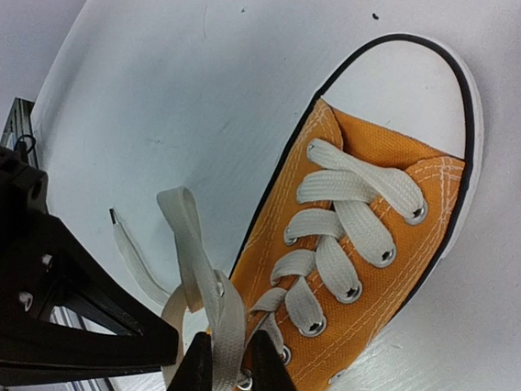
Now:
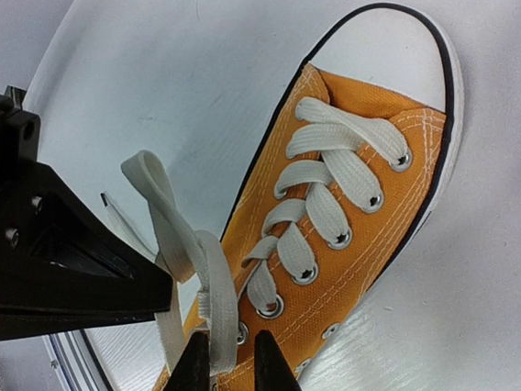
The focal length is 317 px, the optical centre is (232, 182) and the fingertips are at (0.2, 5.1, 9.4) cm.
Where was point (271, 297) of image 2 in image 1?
[278, 348]
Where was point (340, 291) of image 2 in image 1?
[348, 342]
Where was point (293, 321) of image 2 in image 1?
[299, 370]
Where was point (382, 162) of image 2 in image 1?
[396, 217]
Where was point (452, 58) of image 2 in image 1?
[474, 100]
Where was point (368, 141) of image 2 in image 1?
[382, 194]
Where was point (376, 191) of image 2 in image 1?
[389, 246]
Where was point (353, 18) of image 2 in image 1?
[368, 51]
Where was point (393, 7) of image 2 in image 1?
[413, 40]
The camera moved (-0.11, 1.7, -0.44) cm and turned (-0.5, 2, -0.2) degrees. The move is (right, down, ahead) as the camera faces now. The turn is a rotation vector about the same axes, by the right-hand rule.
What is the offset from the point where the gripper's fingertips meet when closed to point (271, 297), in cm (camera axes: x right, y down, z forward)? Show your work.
Same point in image 1: (278, 348)
Lens distortion: too large to triangulate
Depth ≈ 10.4 cm
Right of the camera ≈ 1.3 cm
Down from the camera ≈ 4.0 cm
Offset = (right, down, depth) - fingertips = (1.3, 4.0, 10.4) - (0.2, 5.1, 9.4) = (1.1, -1.1, 1.0) cm
Would closing now pinch that exact spot? maybe
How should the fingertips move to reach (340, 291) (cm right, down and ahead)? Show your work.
Same point in image 1: (348, 342)
Lens distortion: too large to triangulate
Depth ≈ 10.3 cm
Right of the camera ≈ 3.8 cm
Down from the camera ≈ 3.8 cm
Offset = (right, down, depth) - fingertips = (3.8, 3.8, 10.3) - (0.2, 5.1, 9.4) = (3.6, -1.3, 0.9) cm
Would closing now pinch that exact spot? maybe
